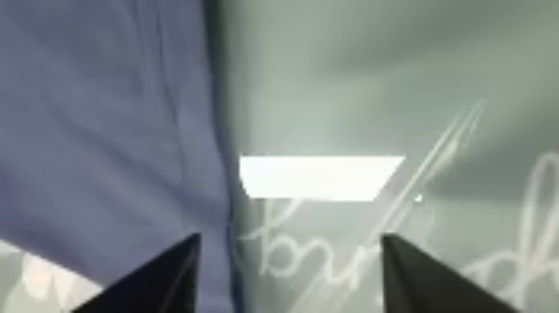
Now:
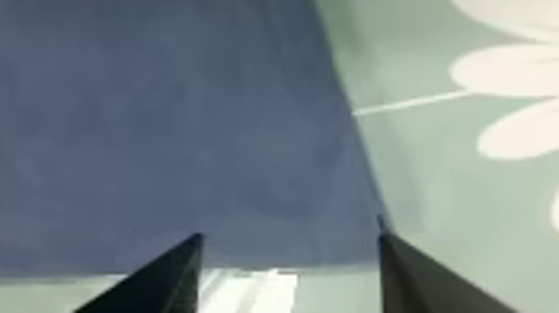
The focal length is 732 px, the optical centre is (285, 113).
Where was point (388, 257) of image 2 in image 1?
on the gripper
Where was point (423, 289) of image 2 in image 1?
on the gripper
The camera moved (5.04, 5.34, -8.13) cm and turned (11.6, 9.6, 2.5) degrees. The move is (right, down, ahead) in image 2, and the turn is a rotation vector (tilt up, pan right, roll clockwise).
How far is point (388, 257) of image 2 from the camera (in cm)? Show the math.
Match in image 1: it moves with the camera, so can't triangulate
Estimated depth ~ 18.4 cm
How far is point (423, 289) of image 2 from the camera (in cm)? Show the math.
Match in image 1: it moves with the camera, so can't triangulate
Estimated depth ~ 15.8 cm
